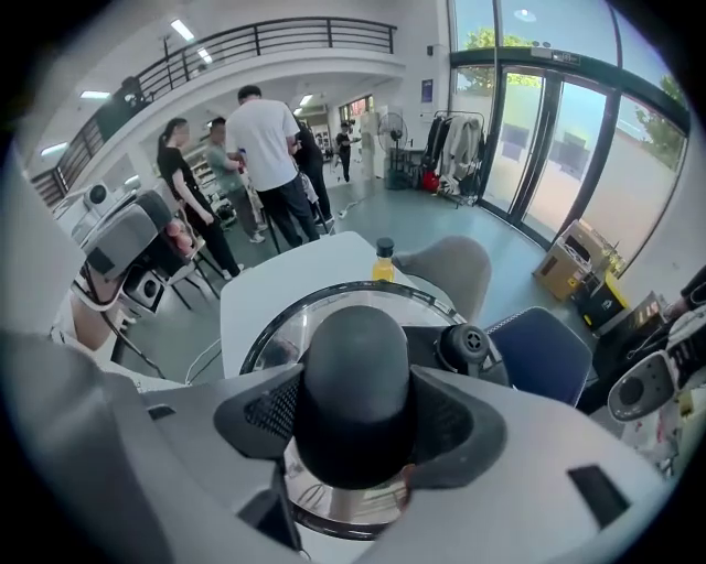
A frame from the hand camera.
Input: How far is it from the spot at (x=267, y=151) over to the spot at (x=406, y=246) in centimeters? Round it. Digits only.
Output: 181
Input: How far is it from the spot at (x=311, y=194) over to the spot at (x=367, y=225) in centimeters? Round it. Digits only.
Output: 96
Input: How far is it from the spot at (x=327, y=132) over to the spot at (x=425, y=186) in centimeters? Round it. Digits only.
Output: 419
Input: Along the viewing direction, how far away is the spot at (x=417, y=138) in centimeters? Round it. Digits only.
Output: 296
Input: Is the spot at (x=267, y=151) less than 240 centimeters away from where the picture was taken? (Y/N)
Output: Y
